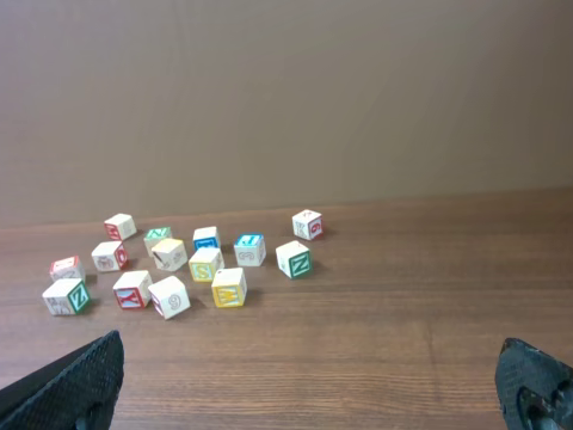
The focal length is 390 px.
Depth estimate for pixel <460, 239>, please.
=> I'd say 0.482 m.
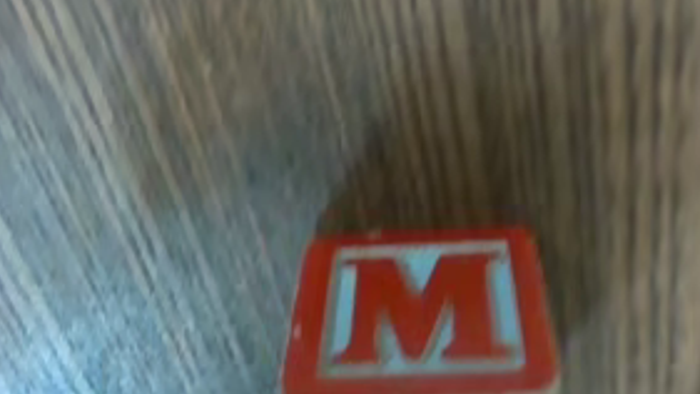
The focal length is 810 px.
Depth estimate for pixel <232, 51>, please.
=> I'd say 0.096 m.
